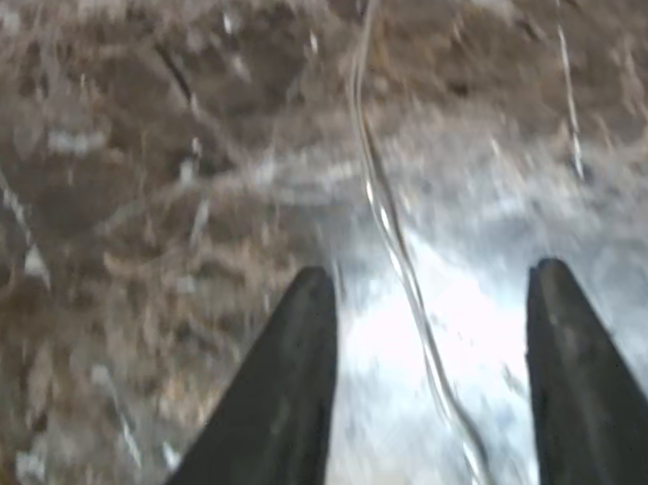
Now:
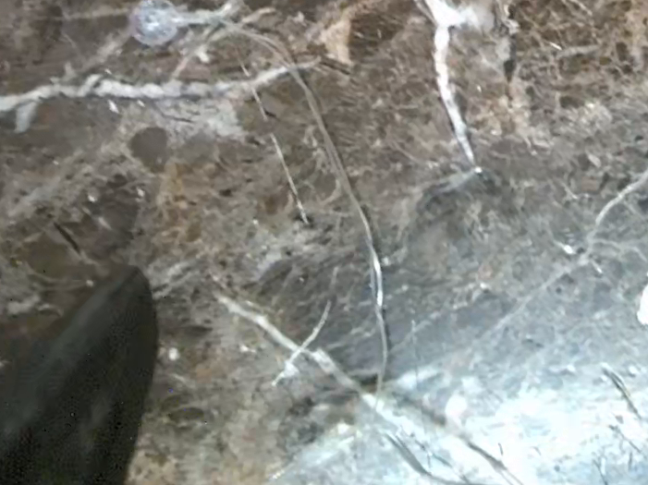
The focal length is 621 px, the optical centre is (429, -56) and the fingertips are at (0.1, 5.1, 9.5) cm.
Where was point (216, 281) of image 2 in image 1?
[408, 209]
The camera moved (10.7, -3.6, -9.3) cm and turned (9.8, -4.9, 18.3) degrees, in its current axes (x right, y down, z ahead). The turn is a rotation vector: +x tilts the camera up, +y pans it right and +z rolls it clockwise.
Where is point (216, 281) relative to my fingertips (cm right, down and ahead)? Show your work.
In image 1: (408, 209)
Lens distortion: small
Corrected for the turn = (408, 209) rotated by (-9.8, 4.9, -18.3) degrees = (572, 330)
Shift in x = 572 − 216 = 356 px
Pixels from centre = 572 − 429 = 143 px
Depth = (focal length × move right − pixels from centre × move ahead) / shift = (621 × 10.7 − 143 × (-9.3)) / 356 = (6644.7 − (-1329.9)) / 356 = 7974.6 / 356 = 22.4 cm
Right of the camera ≈ -7.7 cm
Down from the camera ≈ 11.4 cm
Offset = (right, down, depth) − fingertips = (-7.7, 11.4, 22.4) − (0.1, 5.1, 9.5) = (-7.8, 6.3, 12.9) cm
Is that point where the fingertips would close? no
